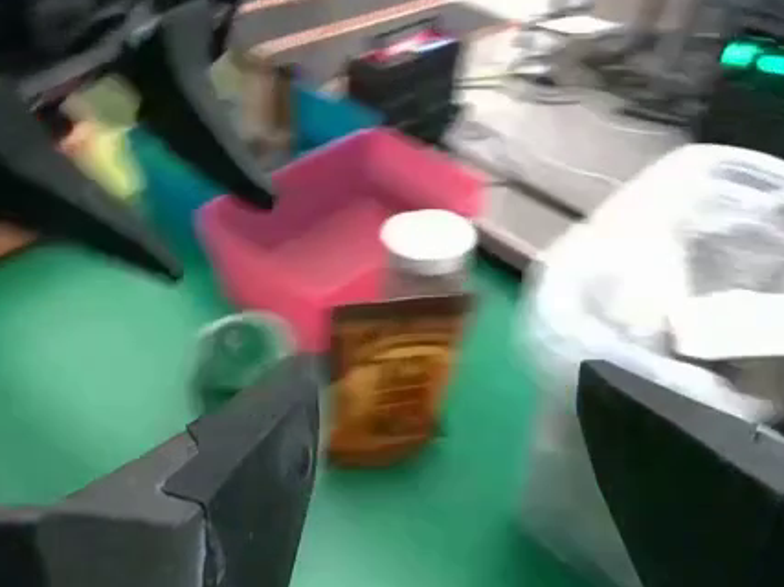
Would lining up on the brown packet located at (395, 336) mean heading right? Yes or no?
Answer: No.
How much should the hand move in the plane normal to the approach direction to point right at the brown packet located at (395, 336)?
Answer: Left: 1.3 centimetres, down: 7.3 centimetres.
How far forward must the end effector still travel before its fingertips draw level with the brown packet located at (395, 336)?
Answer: Approx. 16.6 centimetres.
